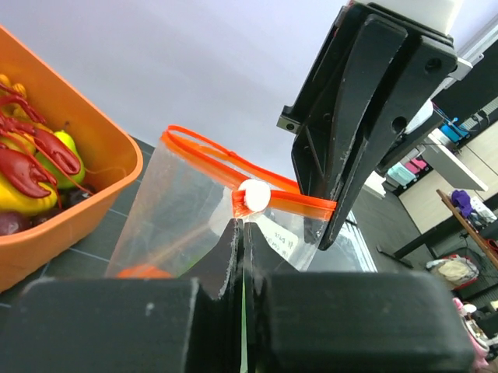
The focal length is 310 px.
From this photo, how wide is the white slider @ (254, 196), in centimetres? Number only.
1.7
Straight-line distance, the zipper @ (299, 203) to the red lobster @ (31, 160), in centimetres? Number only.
40.4
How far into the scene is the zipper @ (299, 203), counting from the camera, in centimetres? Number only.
16.7
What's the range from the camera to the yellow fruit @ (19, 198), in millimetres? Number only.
396
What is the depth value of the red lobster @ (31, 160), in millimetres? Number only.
407
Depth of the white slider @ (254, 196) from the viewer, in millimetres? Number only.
155
